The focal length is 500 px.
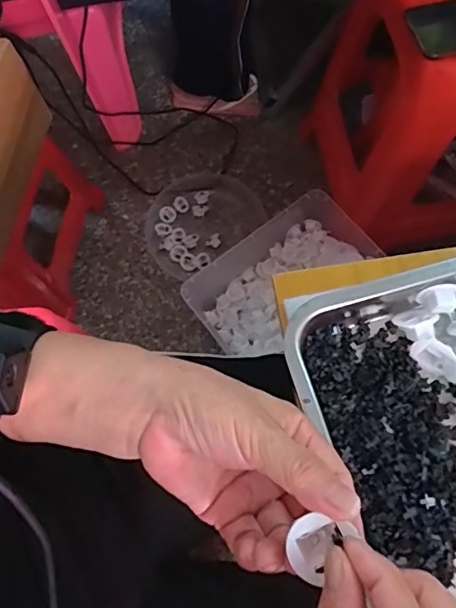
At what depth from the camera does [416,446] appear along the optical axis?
38.2 centimetres

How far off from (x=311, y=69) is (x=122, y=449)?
90.0 cm

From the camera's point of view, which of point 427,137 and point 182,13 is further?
point 182,13

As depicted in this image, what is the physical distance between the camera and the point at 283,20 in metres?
1.262

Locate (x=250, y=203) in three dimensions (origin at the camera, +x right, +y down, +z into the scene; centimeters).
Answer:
(4.8, -22.1, 104.9)

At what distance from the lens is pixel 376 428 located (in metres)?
0.380

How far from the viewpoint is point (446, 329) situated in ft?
1.340

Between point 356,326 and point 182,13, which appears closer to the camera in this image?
point 356,326

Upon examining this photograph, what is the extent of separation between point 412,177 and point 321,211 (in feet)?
0.665

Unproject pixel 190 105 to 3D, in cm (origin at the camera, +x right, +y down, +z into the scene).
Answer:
(-8.9, -47.6, 113.1)

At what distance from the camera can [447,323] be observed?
16.05 inches

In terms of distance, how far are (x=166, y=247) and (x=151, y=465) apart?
75.3 cm

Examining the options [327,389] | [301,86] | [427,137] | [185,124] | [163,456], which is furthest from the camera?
[185,124]

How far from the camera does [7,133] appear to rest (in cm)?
65.6

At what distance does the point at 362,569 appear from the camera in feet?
0.750

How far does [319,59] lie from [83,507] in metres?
0.888

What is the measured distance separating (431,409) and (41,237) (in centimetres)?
92.7

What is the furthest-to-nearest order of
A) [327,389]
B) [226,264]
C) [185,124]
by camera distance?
[185,124]
[226,264]
[327,389]

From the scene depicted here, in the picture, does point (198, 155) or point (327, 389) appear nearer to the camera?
point (327, 389)

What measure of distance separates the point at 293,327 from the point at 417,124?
1.345 feet

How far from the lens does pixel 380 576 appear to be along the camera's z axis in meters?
0.224

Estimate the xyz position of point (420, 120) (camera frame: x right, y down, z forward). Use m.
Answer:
(0.251, -0.242, 0.623)

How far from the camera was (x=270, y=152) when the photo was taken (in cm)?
107.6
